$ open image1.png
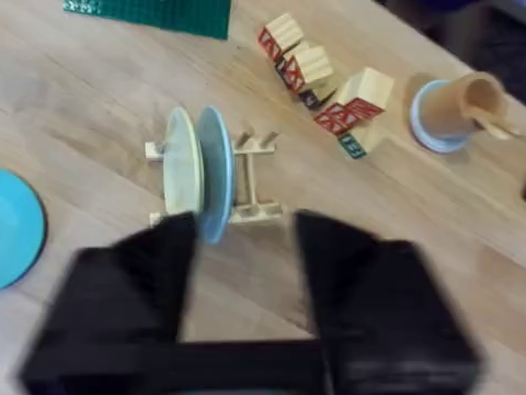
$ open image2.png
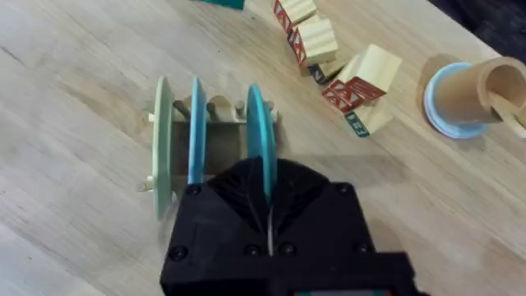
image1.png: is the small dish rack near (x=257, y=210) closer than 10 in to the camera Nope.
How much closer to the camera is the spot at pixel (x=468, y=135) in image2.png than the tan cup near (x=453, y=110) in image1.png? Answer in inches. 3.2
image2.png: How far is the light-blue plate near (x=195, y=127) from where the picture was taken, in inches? 7.9
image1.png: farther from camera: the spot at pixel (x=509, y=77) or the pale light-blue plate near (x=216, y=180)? spot at pixel (x=509, y=77)
